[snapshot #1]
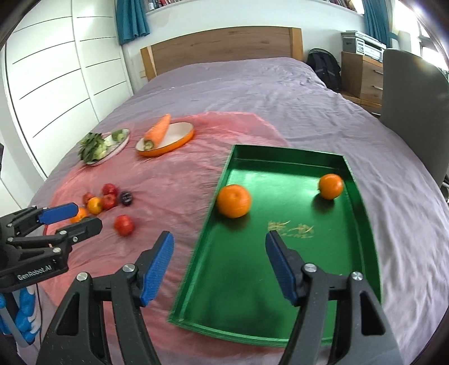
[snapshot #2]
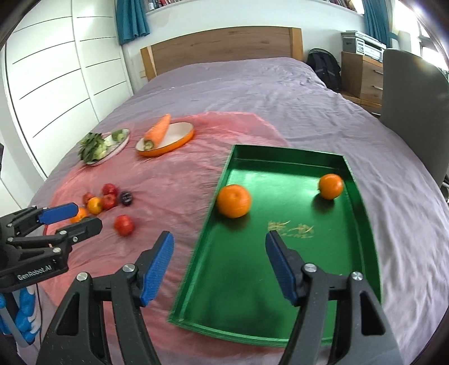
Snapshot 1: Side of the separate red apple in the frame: left.
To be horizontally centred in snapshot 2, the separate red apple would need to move right.
